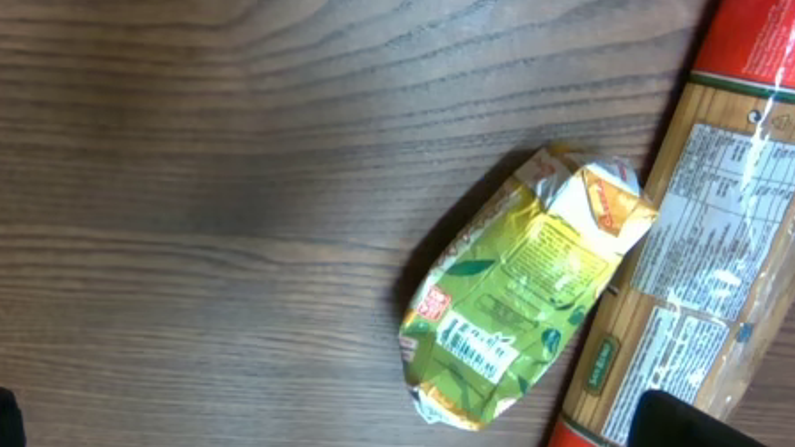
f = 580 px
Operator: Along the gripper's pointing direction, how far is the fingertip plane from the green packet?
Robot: About 13.8 centimeters.
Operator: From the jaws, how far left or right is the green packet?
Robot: Right by 8.5 centimeters.
